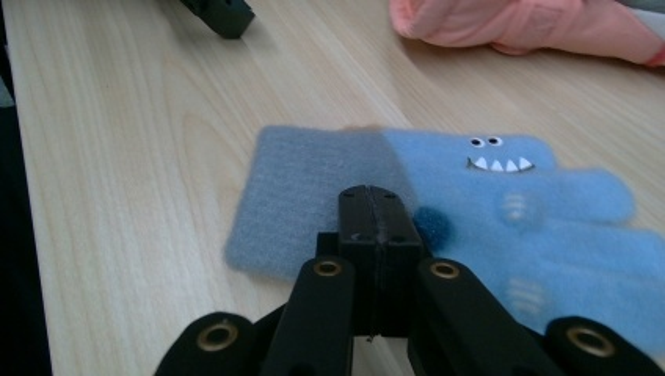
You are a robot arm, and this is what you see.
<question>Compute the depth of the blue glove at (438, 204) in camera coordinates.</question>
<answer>10.0 cm</answer>
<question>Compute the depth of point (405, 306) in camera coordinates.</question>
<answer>7.6 cm</answer>
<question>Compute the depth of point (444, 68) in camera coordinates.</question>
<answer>15.2 cm</answer>
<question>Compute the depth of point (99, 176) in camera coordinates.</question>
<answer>14.1 cm</answer>
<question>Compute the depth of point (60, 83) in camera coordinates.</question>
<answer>17.0 cm</answer>
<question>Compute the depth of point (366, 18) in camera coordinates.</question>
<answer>17.1 cm</answer>
